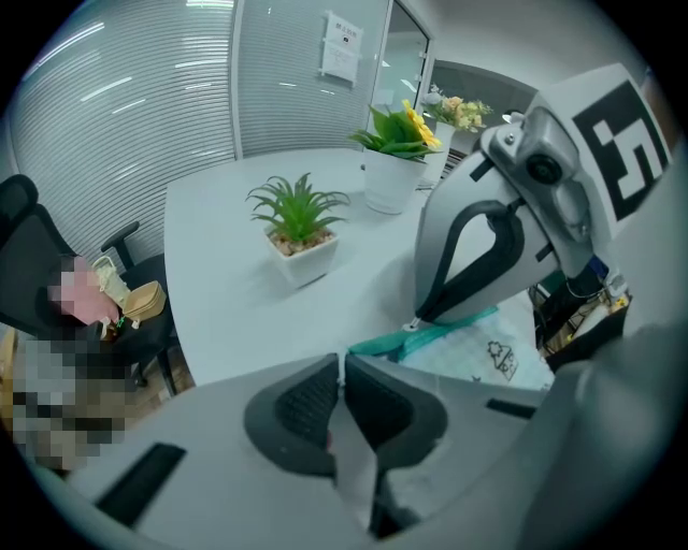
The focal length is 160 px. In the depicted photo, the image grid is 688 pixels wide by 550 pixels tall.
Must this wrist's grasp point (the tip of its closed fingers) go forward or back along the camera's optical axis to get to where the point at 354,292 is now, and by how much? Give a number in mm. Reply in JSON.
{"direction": "forward", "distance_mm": 40}

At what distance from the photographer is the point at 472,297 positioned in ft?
0.291

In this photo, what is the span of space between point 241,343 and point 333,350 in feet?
0.228

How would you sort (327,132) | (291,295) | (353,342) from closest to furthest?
(353,342) < (291,295) < (327,132)

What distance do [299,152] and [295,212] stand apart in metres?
0.789

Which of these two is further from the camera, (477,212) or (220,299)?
(220,299)

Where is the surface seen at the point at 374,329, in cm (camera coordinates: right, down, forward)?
(2.6, 4.5, 12.6)

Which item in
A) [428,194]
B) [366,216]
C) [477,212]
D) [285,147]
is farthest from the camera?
[285,147]

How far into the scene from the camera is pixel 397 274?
0.173 meters

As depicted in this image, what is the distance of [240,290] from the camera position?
0.441 feet

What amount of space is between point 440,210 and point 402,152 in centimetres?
15.9

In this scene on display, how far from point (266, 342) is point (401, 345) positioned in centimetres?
9.9

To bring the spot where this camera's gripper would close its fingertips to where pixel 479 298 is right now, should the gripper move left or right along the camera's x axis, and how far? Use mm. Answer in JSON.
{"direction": "right", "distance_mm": 82}

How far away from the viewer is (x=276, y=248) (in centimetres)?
11.1

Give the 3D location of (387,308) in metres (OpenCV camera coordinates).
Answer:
(0.041, 0.032, 0.142)

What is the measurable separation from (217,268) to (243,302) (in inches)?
2.36

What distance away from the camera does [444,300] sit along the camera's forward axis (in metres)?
0.101

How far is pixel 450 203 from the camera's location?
0.079 m

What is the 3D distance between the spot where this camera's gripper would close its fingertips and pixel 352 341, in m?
0.008

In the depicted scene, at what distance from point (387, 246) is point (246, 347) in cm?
18.8

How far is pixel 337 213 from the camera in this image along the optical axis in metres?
0.251

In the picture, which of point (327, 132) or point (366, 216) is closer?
point (366, 216)

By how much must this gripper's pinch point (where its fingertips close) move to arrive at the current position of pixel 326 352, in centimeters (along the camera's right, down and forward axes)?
(-2.0, 0.4, 0.0)

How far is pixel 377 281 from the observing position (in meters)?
0.162

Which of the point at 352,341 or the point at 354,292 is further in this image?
the point at 354,292

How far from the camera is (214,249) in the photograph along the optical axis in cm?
16.5

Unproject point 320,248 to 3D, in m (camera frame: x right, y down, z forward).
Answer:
(-0.016, -0.019, 0.119)
